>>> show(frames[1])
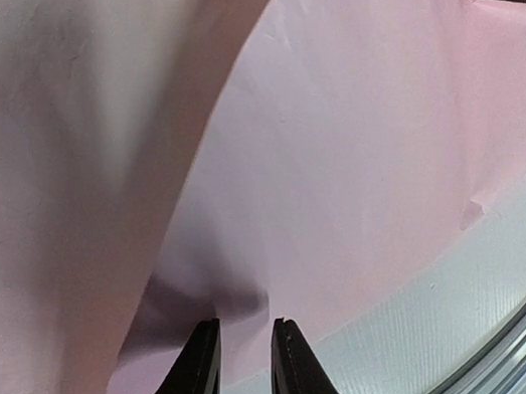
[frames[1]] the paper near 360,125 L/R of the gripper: Right.
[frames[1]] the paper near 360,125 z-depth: 15.5 cm.
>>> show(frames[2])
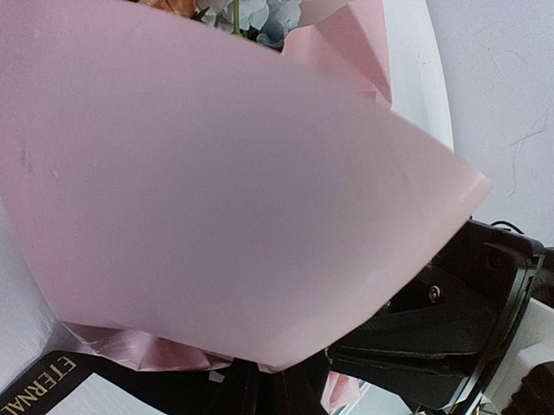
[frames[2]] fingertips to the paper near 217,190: 5.8 cm.
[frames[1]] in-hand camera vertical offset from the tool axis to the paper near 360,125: Up 3.5 cm.
